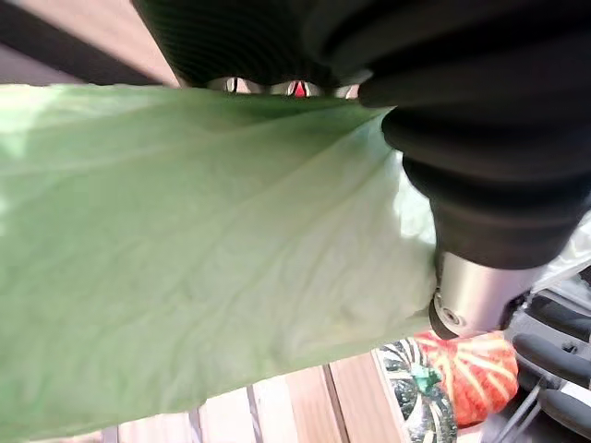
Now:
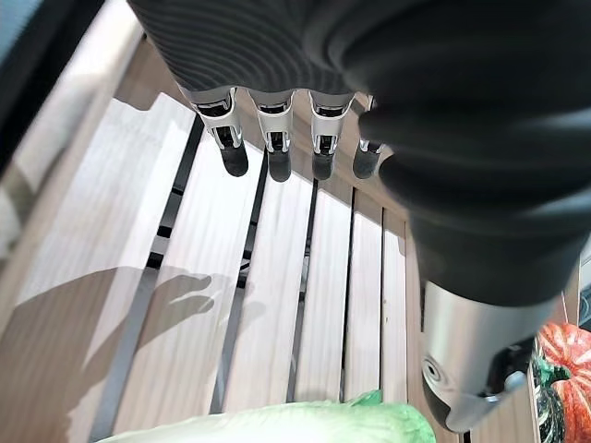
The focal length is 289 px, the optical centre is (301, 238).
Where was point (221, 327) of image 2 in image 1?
out of view
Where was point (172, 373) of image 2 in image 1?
out of view
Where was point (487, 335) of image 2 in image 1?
on the gripper
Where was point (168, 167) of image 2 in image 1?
out of view
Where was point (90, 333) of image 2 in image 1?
out of view
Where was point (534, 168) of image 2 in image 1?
on the gripper
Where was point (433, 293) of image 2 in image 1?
on the gripper
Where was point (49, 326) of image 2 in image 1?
out of view
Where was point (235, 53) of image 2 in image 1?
on the gripper
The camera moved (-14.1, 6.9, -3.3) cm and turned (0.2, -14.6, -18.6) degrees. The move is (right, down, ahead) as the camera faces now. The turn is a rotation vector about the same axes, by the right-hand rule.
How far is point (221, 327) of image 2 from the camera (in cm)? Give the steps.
Match in image 1: out of view, so can't triangulate
Depth by eye ≈ 25.9 cm
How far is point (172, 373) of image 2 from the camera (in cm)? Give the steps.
Match in image 1: out of view, so can't triangulate
Depth by eye ≈ 22.6 cm
